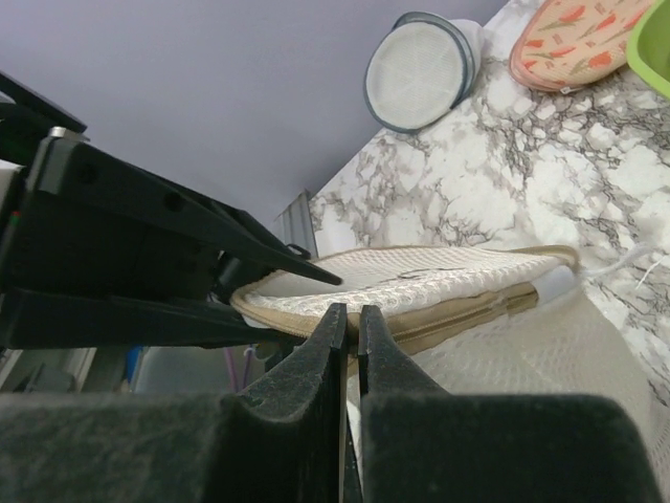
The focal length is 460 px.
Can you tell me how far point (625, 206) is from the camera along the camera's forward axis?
0.353 metres

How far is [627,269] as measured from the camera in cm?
32.5

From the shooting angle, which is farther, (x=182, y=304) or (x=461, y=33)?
(x=461, y=33)

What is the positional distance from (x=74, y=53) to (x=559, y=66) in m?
0.686

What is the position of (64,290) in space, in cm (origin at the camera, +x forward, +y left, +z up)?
(18.0, 10.2, -1.5)

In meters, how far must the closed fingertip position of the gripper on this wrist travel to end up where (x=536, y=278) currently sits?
0.084

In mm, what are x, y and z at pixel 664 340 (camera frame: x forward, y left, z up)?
(280, -219, -59)

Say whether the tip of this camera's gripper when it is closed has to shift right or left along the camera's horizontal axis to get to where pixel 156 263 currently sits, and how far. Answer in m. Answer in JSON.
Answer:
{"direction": "left", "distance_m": 0.082}

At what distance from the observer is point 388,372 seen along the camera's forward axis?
8.7cm

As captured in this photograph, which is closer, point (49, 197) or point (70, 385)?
point (49, 197)

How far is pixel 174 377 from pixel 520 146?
2.402 feet

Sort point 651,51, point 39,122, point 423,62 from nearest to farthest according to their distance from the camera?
point 39,122
point 651,51
point 423,62

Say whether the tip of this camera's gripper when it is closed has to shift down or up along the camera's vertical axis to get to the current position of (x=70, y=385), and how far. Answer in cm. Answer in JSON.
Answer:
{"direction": "down", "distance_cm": 60.2}

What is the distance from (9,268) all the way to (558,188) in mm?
417

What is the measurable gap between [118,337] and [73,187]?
0.060 metres

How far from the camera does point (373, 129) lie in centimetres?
82.9

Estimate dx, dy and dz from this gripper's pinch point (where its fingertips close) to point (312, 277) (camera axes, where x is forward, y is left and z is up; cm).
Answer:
(5.4, 1.6, 0.8)

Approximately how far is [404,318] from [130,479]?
0.132 metres

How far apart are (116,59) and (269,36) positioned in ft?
0.774

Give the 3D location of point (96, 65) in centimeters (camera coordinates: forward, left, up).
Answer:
(72.9, 36.4, 28.6)

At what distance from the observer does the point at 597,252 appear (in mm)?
352

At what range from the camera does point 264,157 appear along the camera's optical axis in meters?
0.840

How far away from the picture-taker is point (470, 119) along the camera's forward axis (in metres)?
0.592

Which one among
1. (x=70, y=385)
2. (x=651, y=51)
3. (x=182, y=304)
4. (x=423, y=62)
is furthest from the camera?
(x=70, y=385)

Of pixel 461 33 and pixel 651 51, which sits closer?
pixel 651 51

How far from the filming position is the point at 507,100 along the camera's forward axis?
0.553m

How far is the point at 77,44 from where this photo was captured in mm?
711
